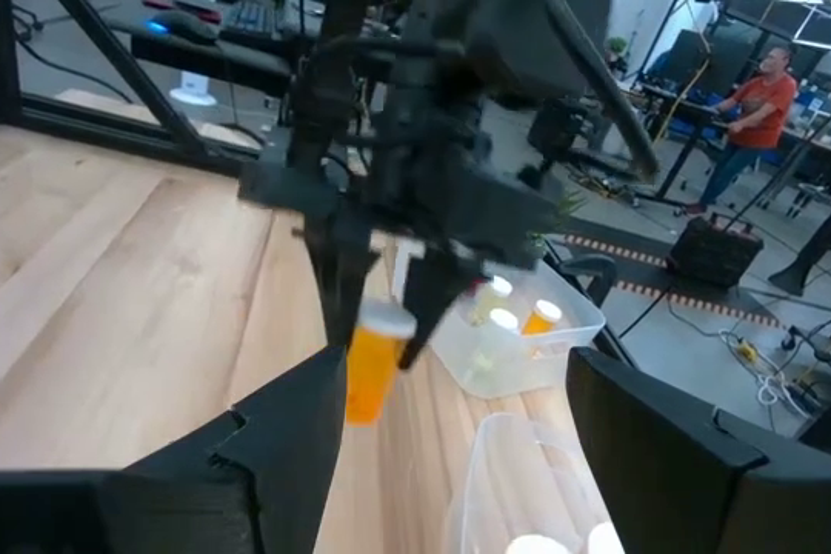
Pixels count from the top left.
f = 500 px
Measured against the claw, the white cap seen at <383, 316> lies left.
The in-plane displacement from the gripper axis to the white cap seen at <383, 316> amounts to 31 mm to the left and 65 mm down.
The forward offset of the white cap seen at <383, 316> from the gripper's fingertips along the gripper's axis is 166 mm.
